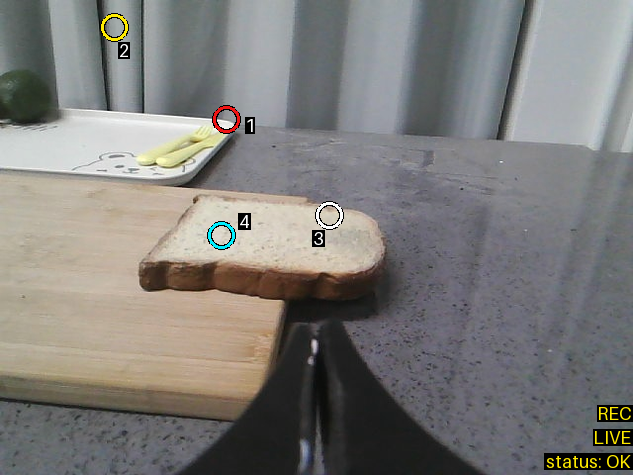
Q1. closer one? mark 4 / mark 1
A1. mark 4

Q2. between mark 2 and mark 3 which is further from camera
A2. mark 2

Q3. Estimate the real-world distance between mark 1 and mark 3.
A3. 51.5 centimetres

